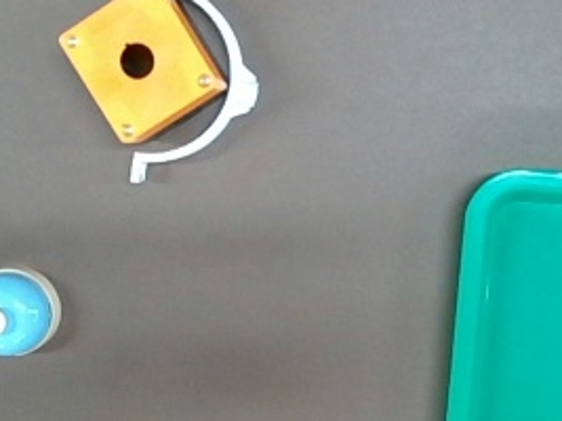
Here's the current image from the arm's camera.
Question: How far back from the lens is the spot at pixel (299, 417) (millimetres)? Reply in plain English.
Answer: The camera is separated from the spot at pixel (299, 417) by 589 mm.

Question: Compute the depth of the spot at pixel (146, 354) in camera coordinates. I need it in millimetres. Reply in plain English.
Answer: In camera coordinates, the spot at pixel (146, 354) has a depth of 599 mm.

Question: I need to know: is the spot at pixel (74, 367) over 1000 mm from the camera? Answer yes or no.
Answer: no

Question: How much distance separates the camera from the spot at pixel (59, 76) (millimetres)? Reply in plain English.
Answer: Looking through the camera, the spot at pixel (59, 76) is about 586 mm away.

Question: how far the spot at pixel (146, 354) from the spot at pixel (59, 76)
I need it in millimetres. Reply in plain English.
Answer: Measured in 3D, the distance from the spot at pixel (146, 354) to the spot at pixel (59, 76) is 207 mm.

Question: what depth is the spot at pixel (196, 32) at
I need it in millimetres. Reply in plain English.
Answer: From the viewpoint of this photo, the spot at pixel (196, 32) is 567 mm away.

Question: In this picture, how far from the camera is the spot at pixel (506, 30) (millimetres)? Reply in plain English.
Answer: In camera coordinates, the spot at pixel (506, 30) has a depth of 545 mm.

Question: How much distance separates the camera from the spot at pixel (377, 173) (millimetres)? Reply in plain English.
Answer: The distance between the camera and the spot at pixel (377, 173) comes out to 565 mm.

